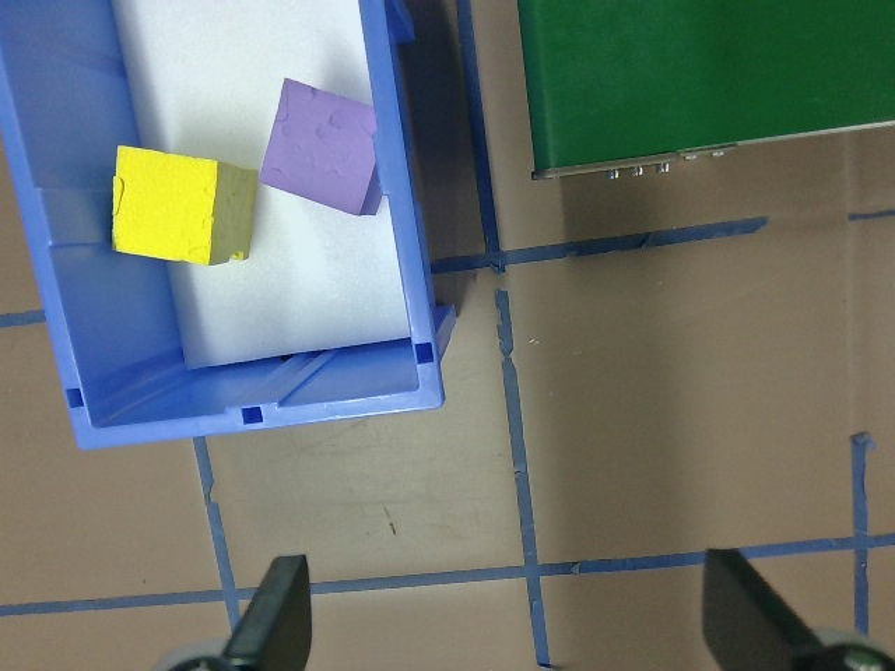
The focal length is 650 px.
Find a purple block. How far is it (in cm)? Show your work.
Location: (323, 141)
Endpoints: (313, 201), (346, 97)
Apparent span = √((346 − 313)² + (201 − 97)²) = 109 px
Real span ≈ 5.9 cm
Distance from the camera = focal length × real span / apparent span = 650 × 5.9 / 109 = 35.2 cm
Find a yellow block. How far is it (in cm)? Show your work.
Location: (181, 206)
Endpoints: (113, 198), (254, 219)
Apparent span = √((254 − 113)² + (219 − 198)²) = 143 px
Real span ≈ 8.2 cm
Distance from the camera = focal length × real span / apparent span = 650 × 8.2 / 143 = 37.3 cm
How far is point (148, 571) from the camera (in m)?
0.52
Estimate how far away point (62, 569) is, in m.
0.52
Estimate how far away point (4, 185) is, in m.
0.47
